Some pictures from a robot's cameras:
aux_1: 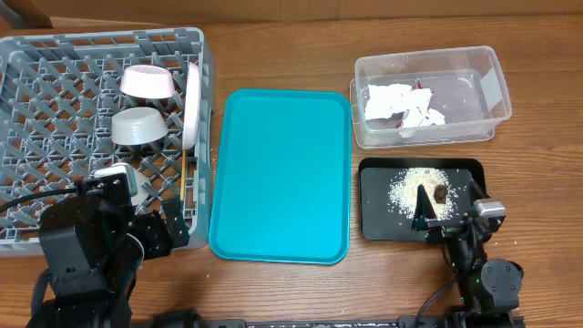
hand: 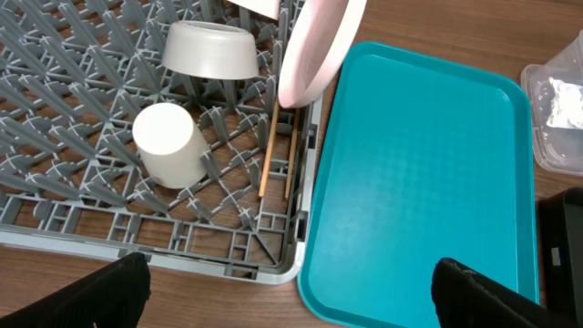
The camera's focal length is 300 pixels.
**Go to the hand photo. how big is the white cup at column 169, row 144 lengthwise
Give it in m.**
0.100 m

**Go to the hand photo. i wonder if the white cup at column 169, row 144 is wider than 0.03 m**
Yes

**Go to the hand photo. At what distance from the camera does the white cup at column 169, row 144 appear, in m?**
0.279 m

